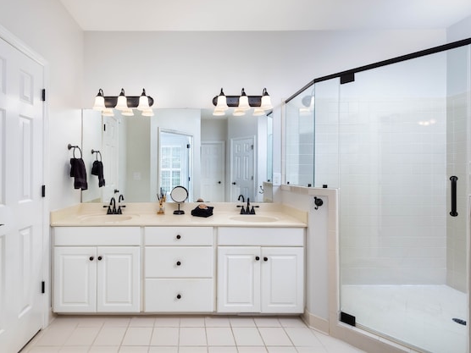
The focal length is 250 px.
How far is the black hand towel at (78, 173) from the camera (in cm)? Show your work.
Edge pixels: (78, 158), (80, 189)
Physical span ≈ 28.6 cm
Span in the image = sqrt((80 - 78)^2 + (189 - 158)^2) = 31 px
Distance from the camera = focal length * physical span / span in the image = 250 * 28.6 / 31 = 230.6 cm
